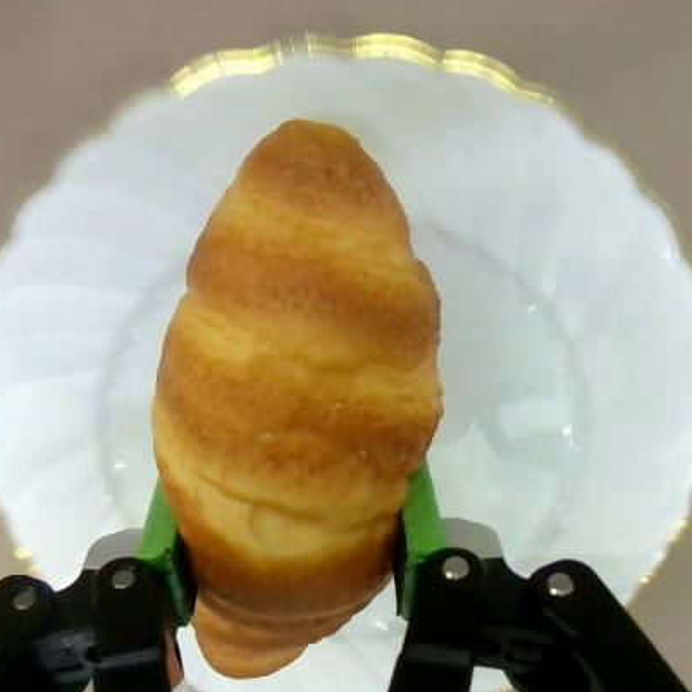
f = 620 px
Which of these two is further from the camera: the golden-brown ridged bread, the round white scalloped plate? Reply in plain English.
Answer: Probably the round white scalloped plate.
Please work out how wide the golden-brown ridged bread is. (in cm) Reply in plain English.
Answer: I'd put it at 5.3 centimetres.
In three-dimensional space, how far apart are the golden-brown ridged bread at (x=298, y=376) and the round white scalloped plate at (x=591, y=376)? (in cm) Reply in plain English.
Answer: Estimated: 7.7 centimetres.
